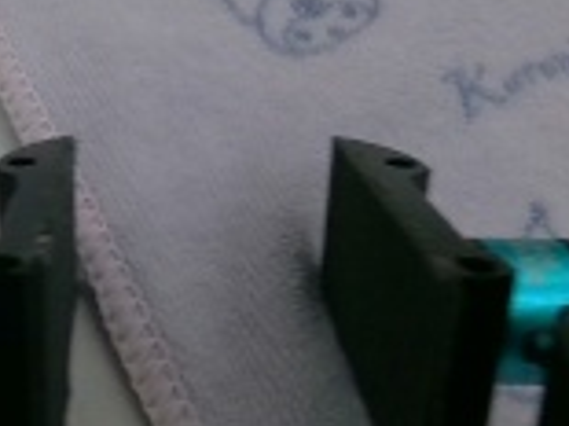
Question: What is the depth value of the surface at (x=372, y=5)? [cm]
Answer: Roughly 14.4 cm from the viewpoint.

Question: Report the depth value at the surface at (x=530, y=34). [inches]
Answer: Approximately 5.8 in.

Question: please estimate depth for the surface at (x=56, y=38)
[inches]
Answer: 5.0 in, roughly.

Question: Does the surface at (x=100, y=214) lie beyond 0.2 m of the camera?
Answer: No

